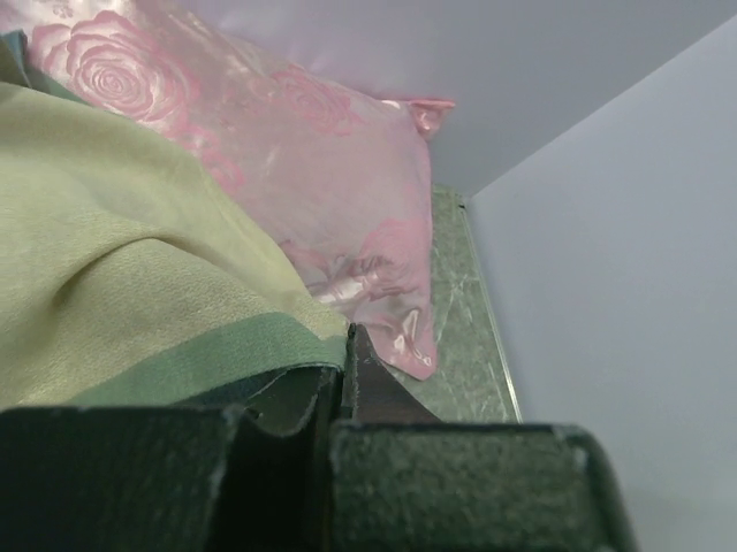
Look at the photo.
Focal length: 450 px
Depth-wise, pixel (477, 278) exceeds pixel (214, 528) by 35.2 inches.
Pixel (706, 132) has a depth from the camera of 27.2 inches.
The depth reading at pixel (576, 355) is 32.2 inches.
